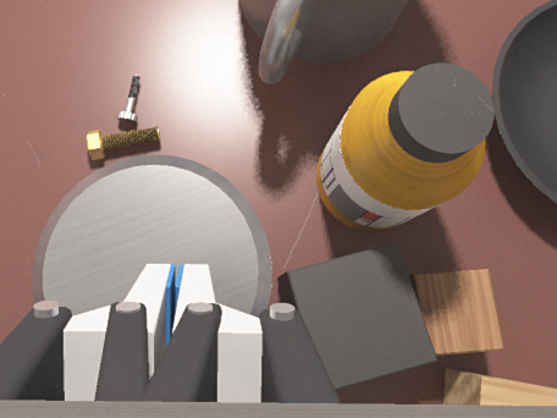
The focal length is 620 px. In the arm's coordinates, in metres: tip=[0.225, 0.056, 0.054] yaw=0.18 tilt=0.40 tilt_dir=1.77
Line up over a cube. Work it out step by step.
Cube: pixel (459, 311)
Spot straight below the gripper: (182, 294)
Error right in the picture ≈ 0.106 m
Error up in the picture ≈ -0.002 m
Picture right, in the arm's axes = (cos(yaw), sin(yaw)) = (cos(0.18), sin(0.18)) = (0.984, 0.179)
Picture up, in the arm's axes = (-sin(yaw), cos(yaw)) = (-0.179, 0.984)
Move = error right × picture right + error up × picture up = 0.106 × (0.984, 0.179) + (-0.002) × (-0.179, 0.984) = (0.105, 0.017) m
Goal = tip + move = (0.225, 0.056) + (0.105, 0.017) = (0.330, 0.073) m
Distance to move = √(0.105² + 0.017²) = 0.106 m
Lined up before moving (within 0.02 m)? 0.106 ≥ 0.02, so no
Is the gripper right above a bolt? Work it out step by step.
Bolt: pixel (119, 141)
Spot straight below the gripper: (182, 294)
Error right in the picture ≈ -0.040 m
Error up in the picture ≈ 0.073 m
Picture right, in the arm's axes = (cos(yaw), sin(yaw)) = (cos(0.18), sin(0.18)) = (0.984, 0.179)
Picture up, in the arm's axes = (-sin(yaw), cos(yaw)) = (-0.179, 0.984)
Move = error right × picture right + error up × picture up = -0.040 × (0.984, 0.179) + 0.073 × (-0.179, 0.984) = (-0.052, 0.065) m
Goal = tip + move = (0.225, 0.056) + (-0.052, 0.065) = (0.173, 0.121) m
Distance to move = √((-0.052)² + 0.065²) = 0.083 m
Lined up (within 0.02 m)? 0.083 ≥ 0.02, so no
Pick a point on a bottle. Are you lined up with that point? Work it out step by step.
Bottle: pixel (406, 147)
Spot straight below the gripper: (182, 294)
Error right in the picture ≈ 0.070 m
Error up in the picture ≈ 0.048 m
Picture right, in the arm's axes = (cos(yaw), sin(yaw)) = (cos(0.18), sin(0.18)) = (0.984, 0.179)
Picture up, in the arm's axes = (-sin(yaw), cos(yaw)) = (-0.179, 0.984)
Move = error right × picture right + error up × picture up = 0.070 × (0.984, 0.179) + 0.048 × (-0.179, 0.984) = (0.060, 0.060) m
Goal = tip + move = (0.225, 0.056) + (0.060, 0.060) = (0.285, 0.116) m
Distance to move = √(0.060² + 0.060²) = 0.085 m
Lined up (within 0.02 m)? 0.085 ≥ 0.02, so no
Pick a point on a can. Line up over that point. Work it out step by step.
Can: pixel (152, 229)
Spot straight below the gripper: (182, 294)
Error right in the picture ≈ -0.009 m
Error up in the picture ≈ 0.018 m
Picture right, in the arm's axes = (cos(yaw), sin(yaw)) = (cos(0.18), sin(0.18)) = (0.984, 0.179)
Picture up, in the arm's axes = (-sin(yaw), cos(yaw)) = (-0.179, 0.984)
Move = error right × picture right + error up × picture up = -0.009 × (0.984, 0.179) + 0.018 × (-0.179, 0.984) = (-0.012, 0.016) m
Goal = tip + move = (0.225, 0.056) + (-0.012, 0.016) = (0.213, 0.072) m
Distance to move = √((-0.012)² + 0.016²) = 0.02000 m
Lined up before moving (within 0.02 m)? 0.02000 ≥ 0.02, so no
